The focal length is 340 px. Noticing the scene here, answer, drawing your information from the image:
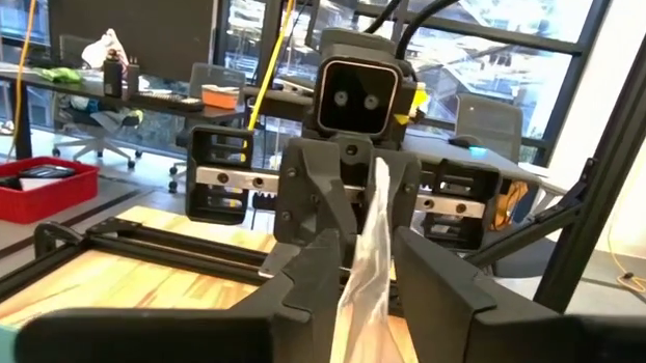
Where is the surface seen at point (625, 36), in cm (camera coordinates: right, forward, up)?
(224.0, 244.4, 107.2)

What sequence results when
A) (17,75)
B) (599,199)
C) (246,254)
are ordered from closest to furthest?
(599,199) → (246,254) → (17,75)

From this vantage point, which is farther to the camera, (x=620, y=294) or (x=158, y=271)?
(x=620, y=294)

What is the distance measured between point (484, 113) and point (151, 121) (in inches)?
103.45

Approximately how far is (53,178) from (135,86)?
824mm

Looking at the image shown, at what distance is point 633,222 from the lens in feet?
8.509

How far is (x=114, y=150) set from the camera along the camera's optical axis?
2.799 meters

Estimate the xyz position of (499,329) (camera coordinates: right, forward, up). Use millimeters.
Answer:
(25, 47, -21)

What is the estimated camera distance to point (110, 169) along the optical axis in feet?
8.891

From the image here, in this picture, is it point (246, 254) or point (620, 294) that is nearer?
point (246, 254)

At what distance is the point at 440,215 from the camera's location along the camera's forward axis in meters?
0.214

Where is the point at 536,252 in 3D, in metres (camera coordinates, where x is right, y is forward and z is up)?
(0.843, 1.304, -0.281)

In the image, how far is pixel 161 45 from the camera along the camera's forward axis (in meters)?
2.770

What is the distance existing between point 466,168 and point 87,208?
241.7 cm

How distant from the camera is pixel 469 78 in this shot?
2.990 metres

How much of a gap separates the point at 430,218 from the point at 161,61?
3.117 meters

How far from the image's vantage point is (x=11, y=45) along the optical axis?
9.128 ft

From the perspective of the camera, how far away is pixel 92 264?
1.629 feet

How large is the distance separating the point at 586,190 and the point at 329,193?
44.8 centimetres

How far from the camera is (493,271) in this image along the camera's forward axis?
4.112 feet

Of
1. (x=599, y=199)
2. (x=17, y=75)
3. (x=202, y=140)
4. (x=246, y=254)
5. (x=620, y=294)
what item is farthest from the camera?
(x=620, y=294)

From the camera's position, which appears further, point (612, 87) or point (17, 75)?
point (612, 87)

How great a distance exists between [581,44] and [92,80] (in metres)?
3.588
